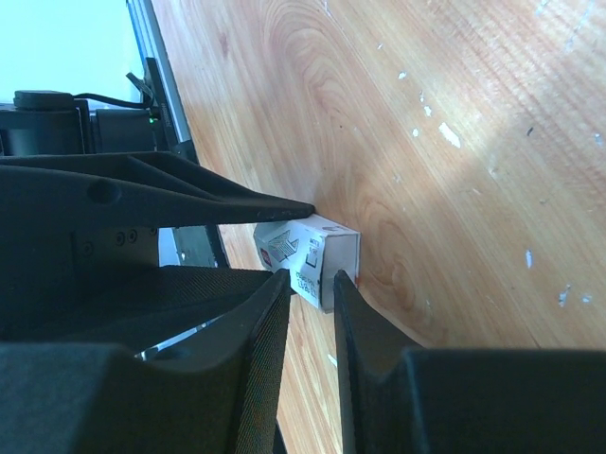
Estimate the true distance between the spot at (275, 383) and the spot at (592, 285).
roughly 0.078 m

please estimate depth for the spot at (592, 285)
roughly 0.078 m

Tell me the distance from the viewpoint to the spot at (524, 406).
roughly 0.030 m

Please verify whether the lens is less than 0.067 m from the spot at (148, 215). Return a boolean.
false

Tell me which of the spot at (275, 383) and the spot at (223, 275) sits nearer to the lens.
the spot at (275, 383)

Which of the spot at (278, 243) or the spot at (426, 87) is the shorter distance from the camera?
the spot at (426, 87)

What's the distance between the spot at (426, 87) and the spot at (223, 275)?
roughly 0.115 m

